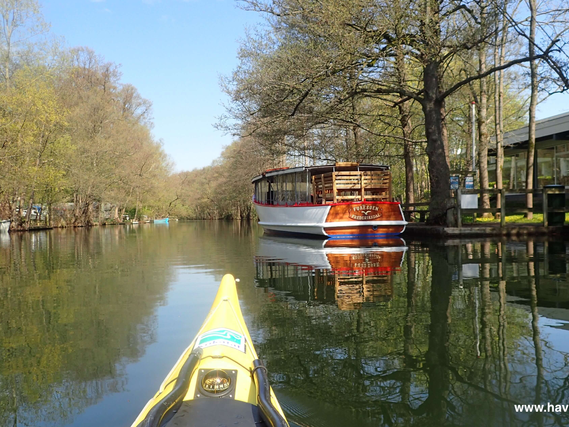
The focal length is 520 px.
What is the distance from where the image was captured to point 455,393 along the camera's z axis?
3.63m

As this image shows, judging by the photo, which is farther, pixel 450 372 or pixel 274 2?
pixel 274 2

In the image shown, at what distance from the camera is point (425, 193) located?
1383 inches

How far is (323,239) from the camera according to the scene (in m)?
20.2

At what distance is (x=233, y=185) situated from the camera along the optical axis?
5229cm

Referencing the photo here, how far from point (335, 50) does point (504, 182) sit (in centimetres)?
2282

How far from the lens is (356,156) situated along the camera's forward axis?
951 inches

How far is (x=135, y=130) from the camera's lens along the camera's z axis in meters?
51.3

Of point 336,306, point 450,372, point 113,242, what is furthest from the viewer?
point 113,242

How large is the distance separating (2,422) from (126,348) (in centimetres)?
176

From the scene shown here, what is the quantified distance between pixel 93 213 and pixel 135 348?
47.1m

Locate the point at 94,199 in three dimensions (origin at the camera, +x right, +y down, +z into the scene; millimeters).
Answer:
(-16412, -1240, 45892)

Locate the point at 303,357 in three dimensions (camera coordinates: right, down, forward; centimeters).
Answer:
(17, 128, 458)

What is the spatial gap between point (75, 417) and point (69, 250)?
51.8ft

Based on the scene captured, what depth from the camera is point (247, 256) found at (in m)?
14.5

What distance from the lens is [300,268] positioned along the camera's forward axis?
434 inches

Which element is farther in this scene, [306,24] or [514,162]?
[514,162]

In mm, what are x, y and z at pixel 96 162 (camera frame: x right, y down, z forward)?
(-14698, -3975, 41495)

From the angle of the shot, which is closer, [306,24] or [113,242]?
[306,24]

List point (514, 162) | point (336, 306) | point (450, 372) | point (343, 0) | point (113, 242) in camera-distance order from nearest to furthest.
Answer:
point (450, 372), point (336, 306), point (343, 0), point (113, 242), point (514, 162)

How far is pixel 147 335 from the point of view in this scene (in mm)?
5669

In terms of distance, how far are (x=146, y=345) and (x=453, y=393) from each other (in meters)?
3.07

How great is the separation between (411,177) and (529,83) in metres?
6.44
